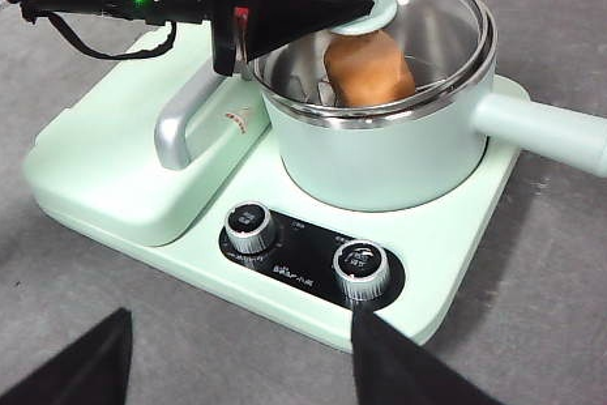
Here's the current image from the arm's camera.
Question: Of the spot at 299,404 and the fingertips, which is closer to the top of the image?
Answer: the fingertips

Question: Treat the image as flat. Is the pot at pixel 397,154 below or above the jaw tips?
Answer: above

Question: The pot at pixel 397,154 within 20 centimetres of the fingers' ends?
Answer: no

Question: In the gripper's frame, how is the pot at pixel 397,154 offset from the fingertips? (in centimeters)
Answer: 9.8 centimetres right, then 4.2 centimetres down, then 24.0 centimetres forward

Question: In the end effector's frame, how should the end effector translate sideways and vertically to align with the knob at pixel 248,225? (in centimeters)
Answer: 0.7 centimetres right, then 9.7 centimetres down

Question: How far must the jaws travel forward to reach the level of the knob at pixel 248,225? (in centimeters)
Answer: 25.6 centimetres

